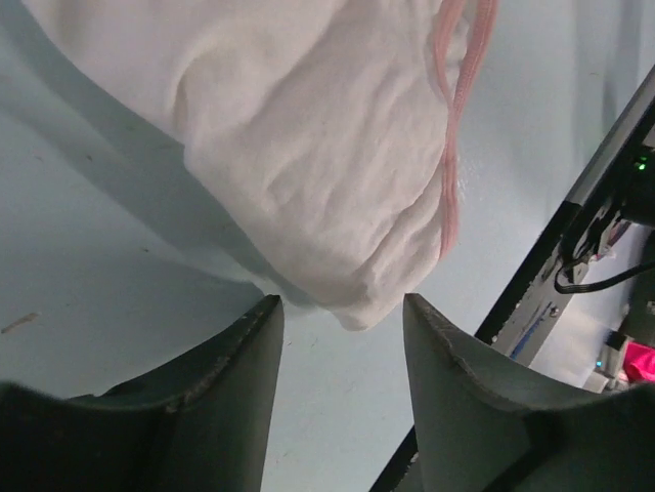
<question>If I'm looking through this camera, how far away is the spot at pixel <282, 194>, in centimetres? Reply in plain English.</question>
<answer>The spot at pixel <282, 194> lies at roughly 10.6 centimetres from the camera.</answer>
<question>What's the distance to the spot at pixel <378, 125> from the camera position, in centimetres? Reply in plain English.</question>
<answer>Measured from the camera, the spot at pixel <378, 125> is 12.2 centimetres away.</answer>
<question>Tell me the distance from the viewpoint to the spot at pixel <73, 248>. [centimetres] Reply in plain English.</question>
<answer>The distance between the lens and the spot at pixel <73, 248> is 10.2 centimetres.</answer>
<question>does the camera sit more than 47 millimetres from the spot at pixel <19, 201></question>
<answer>Yes.</answer>
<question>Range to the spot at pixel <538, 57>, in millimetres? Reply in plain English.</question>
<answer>The spot at pixel <538, 57> is at a depth of 213 millimetres.</answer>
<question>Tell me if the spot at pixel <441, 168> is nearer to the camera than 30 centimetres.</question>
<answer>Yes.</answer>
